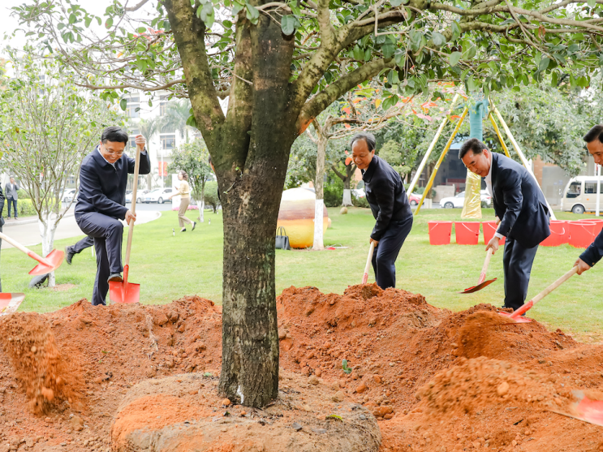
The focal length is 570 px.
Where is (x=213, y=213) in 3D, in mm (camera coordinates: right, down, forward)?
(-4435, -599, 29287)

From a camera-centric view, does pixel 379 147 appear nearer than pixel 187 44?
No

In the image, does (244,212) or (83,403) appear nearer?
(244,212)

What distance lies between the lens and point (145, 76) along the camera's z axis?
418 centimetres

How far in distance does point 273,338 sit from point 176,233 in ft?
51.1

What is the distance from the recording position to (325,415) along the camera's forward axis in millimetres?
2810

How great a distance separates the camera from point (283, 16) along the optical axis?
2.47 meters

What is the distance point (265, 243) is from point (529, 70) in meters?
2.25

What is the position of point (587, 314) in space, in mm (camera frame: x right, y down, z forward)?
(3350, 1034, 6360)

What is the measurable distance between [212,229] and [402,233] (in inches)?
557

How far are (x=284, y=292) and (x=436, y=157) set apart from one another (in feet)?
82.1

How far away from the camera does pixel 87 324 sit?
4.63m

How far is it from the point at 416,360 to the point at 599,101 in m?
23.4

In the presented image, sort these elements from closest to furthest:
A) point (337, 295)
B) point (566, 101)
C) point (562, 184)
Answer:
point (337, 295) → point (566, 101) → point (562, 184)

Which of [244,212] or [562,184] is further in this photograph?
[562,184]

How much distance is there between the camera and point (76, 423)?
12.2 ft

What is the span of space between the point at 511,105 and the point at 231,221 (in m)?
20.1

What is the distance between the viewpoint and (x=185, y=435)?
2.48 metres

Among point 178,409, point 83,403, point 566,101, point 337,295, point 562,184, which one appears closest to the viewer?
point 178,409

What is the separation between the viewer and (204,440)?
2.44 metres

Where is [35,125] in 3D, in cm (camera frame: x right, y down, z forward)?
(-363, -137, 819)

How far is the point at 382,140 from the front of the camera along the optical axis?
25.9 m

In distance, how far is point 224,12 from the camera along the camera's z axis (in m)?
4.14
